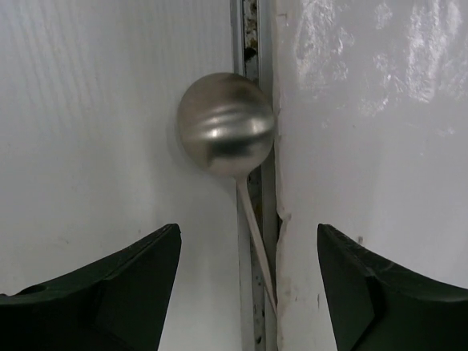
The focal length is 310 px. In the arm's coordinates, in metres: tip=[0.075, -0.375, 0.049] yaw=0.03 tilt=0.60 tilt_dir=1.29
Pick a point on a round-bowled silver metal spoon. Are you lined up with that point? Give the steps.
Round-bowled silver metal spoon: pixel (225, 118)
Where the gripper would land, going straight down: (235, 204)
Offset right in the image ≈ -0.005 m
Offset up in the image ≈ 0.051 m
Image right, in the arm's axes = (cos(yaw), sin(yaw)) = (cos(0.03), sin(0.03)) = (1.000, 0.030)
Image up, in the arm's axes = (-sin(yaw), cos(yaw)) = (-0.030, 1.000)
Move = offset right * image right + offset up * image up = -0.005 * (1.000, 0.030) + 0.051 * (-0.030, 1.000) = (-0.007, 0.051) m
Target = tip + move = (0.075, -0.375) + (-0.007, 0.051) = (0.068, -0.324) m
Distance to move = sqrt((-0.007)^2 + 0.051^2) = 0.051 m
Lined up (within 0.02 m)? 0.051 >= 0.02, so no
